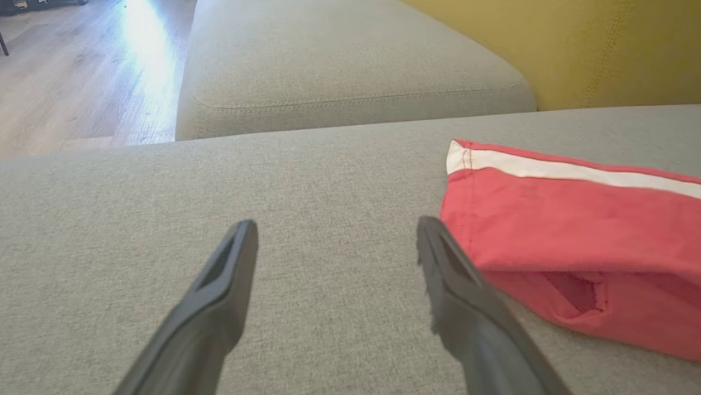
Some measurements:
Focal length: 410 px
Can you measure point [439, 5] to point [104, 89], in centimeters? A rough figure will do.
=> About 120 cm.
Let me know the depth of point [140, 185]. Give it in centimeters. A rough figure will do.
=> Roughly 31 cm.
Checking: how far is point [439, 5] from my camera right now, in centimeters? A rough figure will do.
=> 99 cm or so.
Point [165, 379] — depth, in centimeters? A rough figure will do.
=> About 6 cm from the camera.
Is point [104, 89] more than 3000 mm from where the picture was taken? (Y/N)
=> N
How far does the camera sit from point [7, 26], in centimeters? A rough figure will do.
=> Point [7, 26] sits about 212 cm away.
